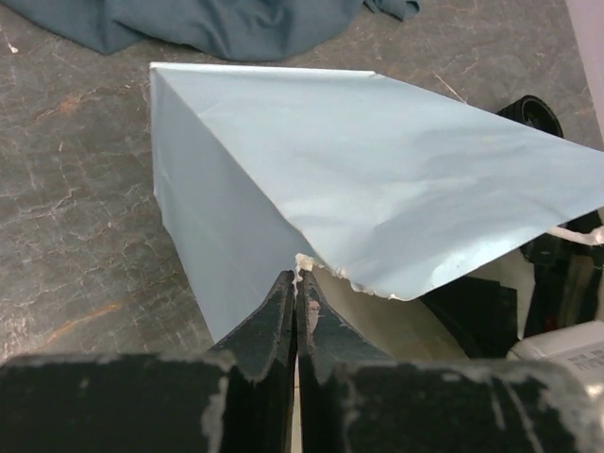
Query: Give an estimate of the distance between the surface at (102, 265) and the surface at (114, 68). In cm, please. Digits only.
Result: 17.2
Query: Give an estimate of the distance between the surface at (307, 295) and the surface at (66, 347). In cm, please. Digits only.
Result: 26.6
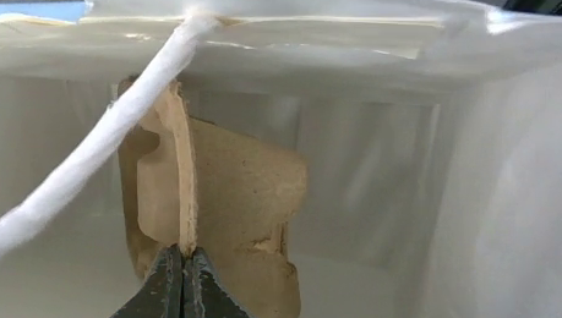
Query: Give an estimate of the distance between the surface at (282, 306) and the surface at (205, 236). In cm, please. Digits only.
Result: 4.2
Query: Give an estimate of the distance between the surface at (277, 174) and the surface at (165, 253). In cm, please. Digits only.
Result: 6.4
